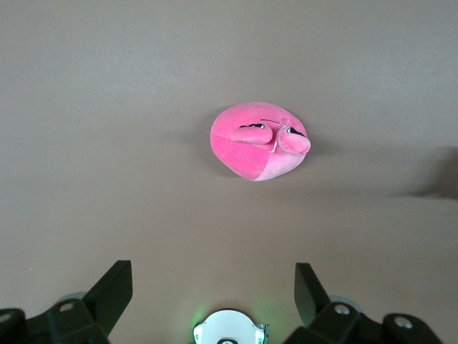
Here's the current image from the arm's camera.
Q: Estimate the distance between the fingertips and the pink toy. I need it in centimetres. Answer in a sentence.
A: That's about 28.1 cm.
